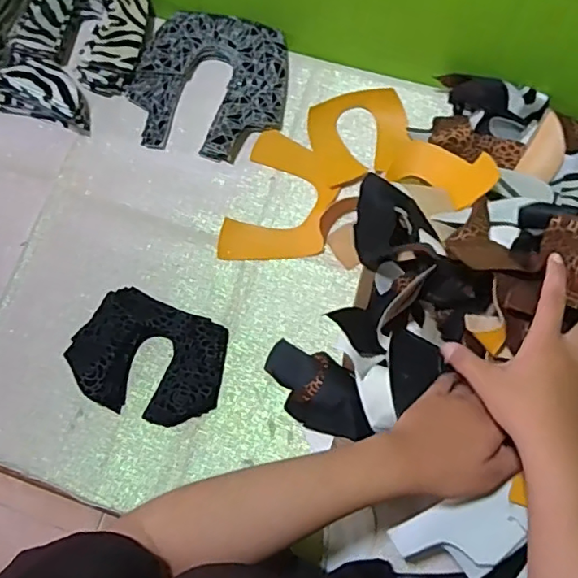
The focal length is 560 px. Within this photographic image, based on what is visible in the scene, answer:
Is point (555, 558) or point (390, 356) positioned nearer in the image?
point (555, 558)

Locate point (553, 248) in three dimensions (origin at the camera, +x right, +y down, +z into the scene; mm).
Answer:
(213, -33, 449)

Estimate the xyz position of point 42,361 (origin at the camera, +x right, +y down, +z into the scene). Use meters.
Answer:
(-0.277, 0.082, 0.629)

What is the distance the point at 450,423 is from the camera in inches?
17.56

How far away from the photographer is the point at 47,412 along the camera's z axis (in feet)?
2.00

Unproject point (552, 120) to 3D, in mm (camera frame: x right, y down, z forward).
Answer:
(290, -185, 618)

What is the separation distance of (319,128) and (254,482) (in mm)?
455

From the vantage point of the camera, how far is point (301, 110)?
2.376ft

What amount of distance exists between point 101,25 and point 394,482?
65.4 cm

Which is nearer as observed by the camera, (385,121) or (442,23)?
(442,23)

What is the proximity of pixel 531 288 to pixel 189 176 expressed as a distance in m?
0.43

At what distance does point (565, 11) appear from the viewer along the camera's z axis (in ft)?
1.89

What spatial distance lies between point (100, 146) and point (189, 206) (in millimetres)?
150

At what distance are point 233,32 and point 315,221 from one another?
27.8 centimetres

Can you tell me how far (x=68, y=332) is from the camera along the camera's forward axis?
2.086 ft

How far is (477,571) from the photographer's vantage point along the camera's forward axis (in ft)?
1.50

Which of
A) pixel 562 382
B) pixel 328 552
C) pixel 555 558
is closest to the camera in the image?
pixel 555 558

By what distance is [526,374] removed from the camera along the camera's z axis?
419 millimetres

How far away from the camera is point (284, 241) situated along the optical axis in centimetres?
65.9

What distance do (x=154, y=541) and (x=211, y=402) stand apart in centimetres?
24.8

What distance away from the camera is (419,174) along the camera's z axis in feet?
2.04

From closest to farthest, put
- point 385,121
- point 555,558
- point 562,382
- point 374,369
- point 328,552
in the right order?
point 555,558 < point 562,382 < point 374,369 < point 328,552 < point 385,121

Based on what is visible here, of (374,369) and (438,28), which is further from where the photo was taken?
(438,28)
